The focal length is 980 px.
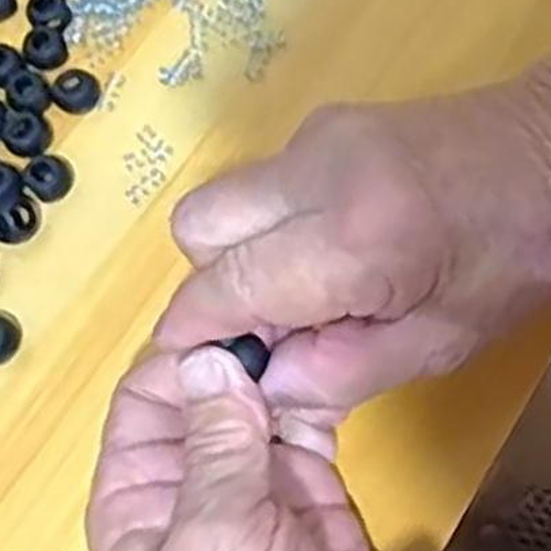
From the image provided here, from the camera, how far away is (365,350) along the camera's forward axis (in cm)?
27.0

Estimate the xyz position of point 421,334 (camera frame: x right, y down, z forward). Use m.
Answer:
(0.040, 0.016, 0.264)

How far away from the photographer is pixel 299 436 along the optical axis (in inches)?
12.64

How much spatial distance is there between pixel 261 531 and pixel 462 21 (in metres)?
0.24

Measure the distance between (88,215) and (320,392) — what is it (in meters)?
0.15

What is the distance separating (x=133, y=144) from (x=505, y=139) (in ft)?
0.57

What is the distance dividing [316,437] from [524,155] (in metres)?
0.12

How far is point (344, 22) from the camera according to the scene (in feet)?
1.31

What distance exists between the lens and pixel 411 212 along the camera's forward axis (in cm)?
23.3

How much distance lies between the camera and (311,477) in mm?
310

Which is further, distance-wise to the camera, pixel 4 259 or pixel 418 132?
pixel 4 259

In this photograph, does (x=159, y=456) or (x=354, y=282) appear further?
(x=159, y=456)

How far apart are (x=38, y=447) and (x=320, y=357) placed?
0.14m

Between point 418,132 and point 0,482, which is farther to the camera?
point 0,482

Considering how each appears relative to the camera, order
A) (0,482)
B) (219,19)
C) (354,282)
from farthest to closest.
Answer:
1. (219,19)
2. (0,482)
3. (354,282)

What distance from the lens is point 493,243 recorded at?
24.5 cm

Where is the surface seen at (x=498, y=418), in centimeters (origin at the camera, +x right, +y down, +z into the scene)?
(7.7, 4.9, 33.3)

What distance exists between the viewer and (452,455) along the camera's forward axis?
0.33 m

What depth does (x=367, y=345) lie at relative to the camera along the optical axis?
0.27m

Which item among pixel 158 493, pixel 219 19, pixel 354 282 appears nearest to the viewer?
pixel 354 282

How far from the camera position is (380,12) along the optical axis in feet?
1.31

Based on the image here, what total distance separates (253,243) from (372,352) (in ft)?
0.15

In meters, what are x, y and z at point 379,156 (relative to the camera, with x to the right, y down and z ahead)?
(0.025, -0.029, 0.237)
